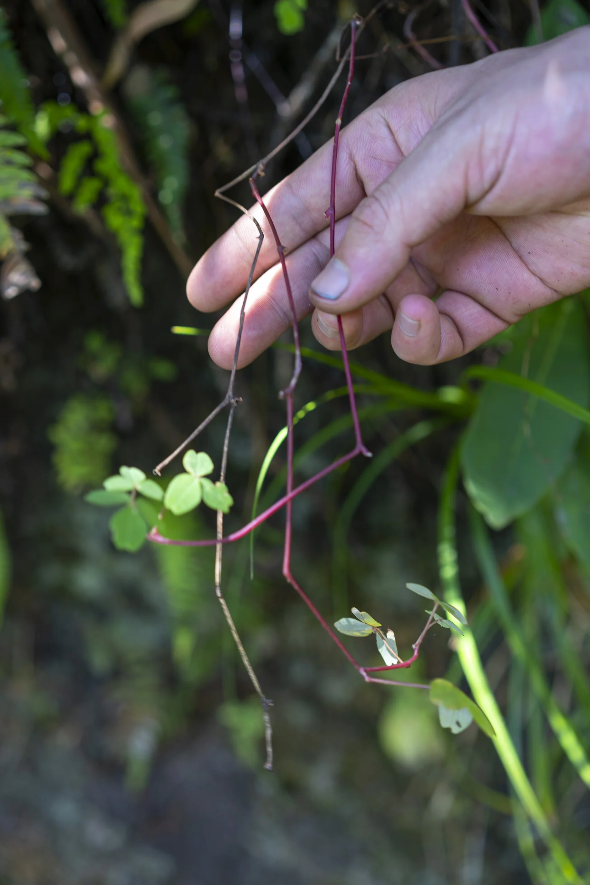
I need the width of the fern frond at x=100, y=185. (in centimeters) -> about 2.3 cm
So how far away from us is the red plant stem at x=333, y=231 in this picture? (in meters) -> about 0.182 m
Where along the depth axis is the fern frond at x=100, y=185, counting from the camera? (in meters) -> about 0.260 m
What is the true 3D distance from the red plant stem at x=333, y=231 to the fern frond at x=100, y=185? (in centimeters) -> about 12.1 cm
